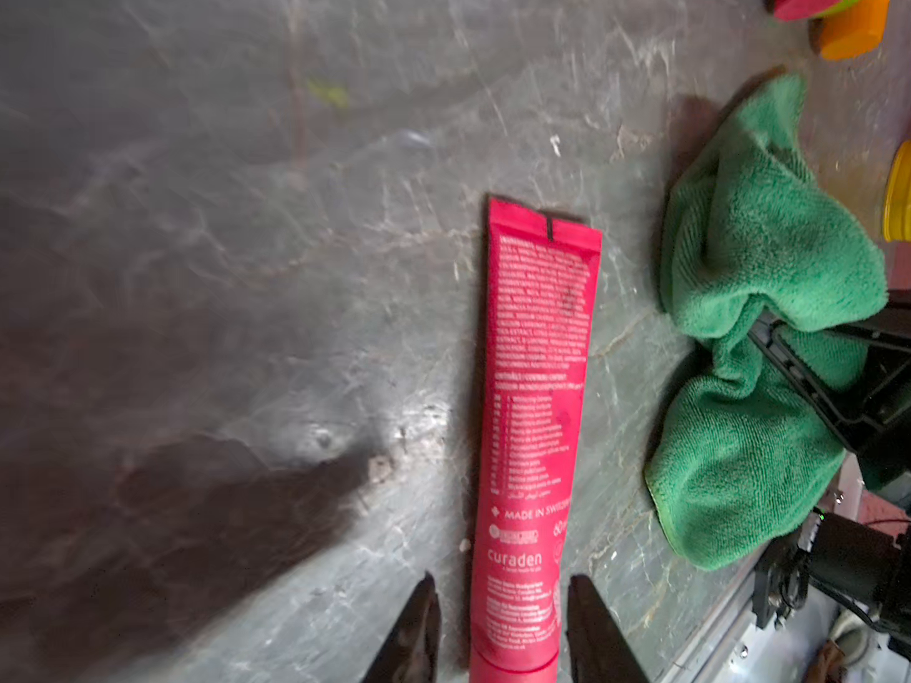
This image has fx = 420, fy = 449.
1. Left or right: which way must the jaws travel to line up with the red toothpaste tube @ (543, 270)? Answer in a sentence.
With respect to the fingers, the red toothpaste tube @ (543, 270) is located on the right.
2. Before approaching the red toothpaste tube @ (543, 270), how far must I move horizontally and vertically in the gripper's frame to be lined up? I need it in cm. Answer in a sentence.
The alignment correction needed for the red toothpaste tube @ (543, 270) in the gripper frame is 1.1 cm right and 5.4 cm up.
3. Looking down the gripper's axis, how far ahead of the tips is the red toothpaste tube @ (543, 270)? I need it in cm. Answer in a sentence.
Projected onto the approach axis, the distance from the fingertips to the red toothpaste tube @ (543, 270) comes to 5.8 cm.
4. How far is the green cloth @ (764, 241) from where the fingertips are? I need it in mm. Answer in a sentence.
Right now, the green cloth @ (764, 241) is 139 mm from the gripper tips.
